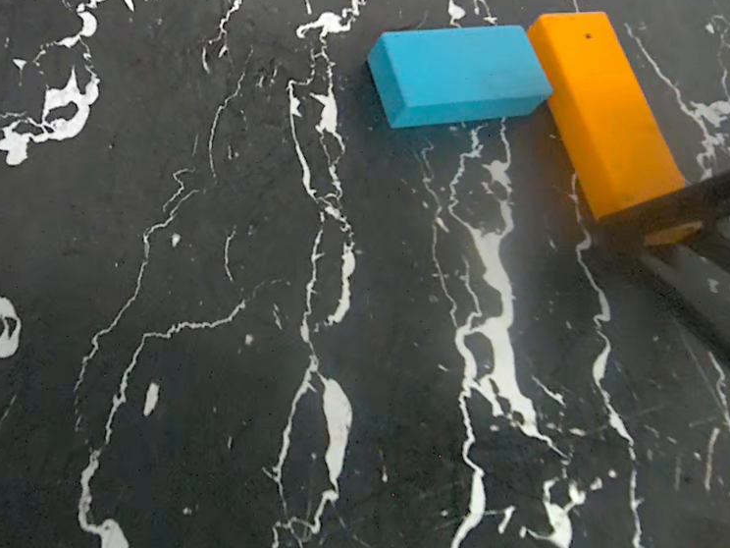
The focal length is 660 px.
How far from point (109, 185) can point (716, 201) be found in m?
0.175

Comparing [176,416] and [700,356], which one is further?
[700,356]

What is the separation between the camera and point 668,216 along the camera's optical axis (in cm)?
23.3

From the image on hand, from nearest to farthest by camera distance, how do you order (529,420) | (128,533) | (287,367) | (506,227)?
(128,533), (287,367), (529,420), (506,227)

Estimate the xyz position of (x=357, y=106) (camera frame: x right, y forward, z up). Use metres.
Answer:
(-0.004, 0.242, 0.057)

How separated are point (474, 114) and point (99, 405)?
16.2 cm

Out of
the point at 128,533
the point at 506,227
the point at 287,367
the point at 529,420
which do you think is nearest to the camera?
the point at 128,533

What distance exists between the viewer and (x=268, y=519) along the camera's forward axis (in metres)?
0.183

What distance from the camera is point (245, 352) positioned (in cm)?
19.6

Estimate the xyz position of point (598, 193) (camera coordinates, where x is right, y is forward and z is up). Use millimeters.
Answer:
(77, 259, 28)

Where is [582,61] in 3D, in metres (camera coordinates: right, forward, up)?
(0.077, 0.270, 0.076)

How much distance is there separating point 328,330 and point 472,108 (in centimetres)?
9.5

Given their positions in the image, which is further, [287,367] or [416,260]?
[416,260]

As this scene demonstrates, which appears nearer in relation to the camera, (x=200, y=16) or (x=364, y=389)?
(x=364, y=389)

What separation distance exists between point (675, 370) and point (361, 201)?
11.4 cm

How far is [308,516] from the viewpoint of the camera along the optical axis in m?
0.188

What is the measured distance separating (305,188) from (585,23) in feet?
0.437

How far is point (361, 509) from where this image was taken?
0.639 feet

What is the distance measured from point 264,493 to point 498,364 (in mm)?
85

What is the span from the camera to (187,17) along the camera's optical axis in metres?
0.227

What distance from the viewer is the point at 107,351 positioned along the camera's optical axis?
0.586ft

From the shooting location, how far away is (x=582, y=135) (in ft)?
0.855

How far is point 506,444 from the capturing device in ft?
0.721
